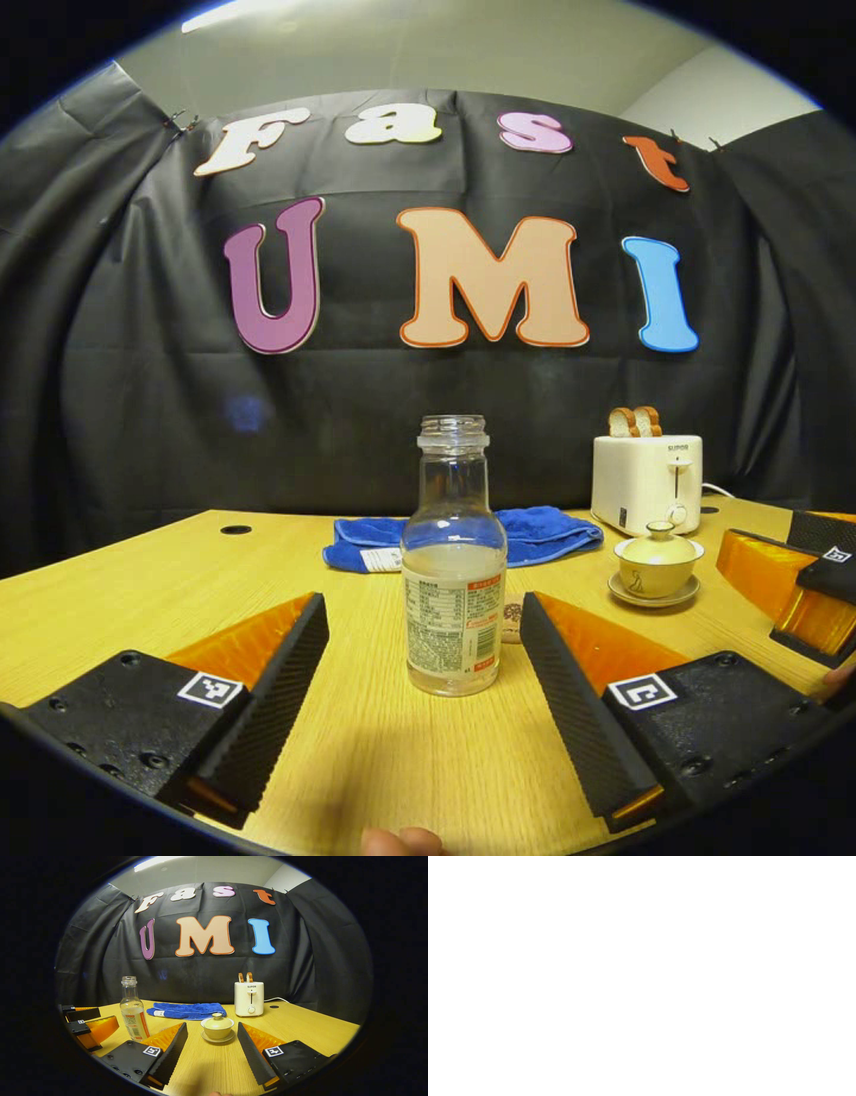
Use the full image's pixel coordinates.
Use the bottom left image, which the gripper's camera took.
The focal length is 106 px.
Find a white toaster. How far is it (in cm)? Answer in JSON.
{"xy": [249, 998], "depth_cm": 41.6}
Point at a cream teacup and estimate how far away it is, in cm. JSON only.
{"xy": [217, 1027], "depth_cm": 23.4}
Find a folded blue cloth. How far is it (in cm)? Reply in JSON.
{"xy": [187, 1010], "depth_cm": 47.3}
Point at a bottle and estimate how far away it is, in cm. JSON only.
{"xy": [133, 1010], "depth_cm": 16.9}
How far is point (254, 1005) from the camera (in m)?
0.411
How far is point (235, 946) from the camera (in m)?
0.624
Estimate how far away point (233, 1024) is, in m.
0.249
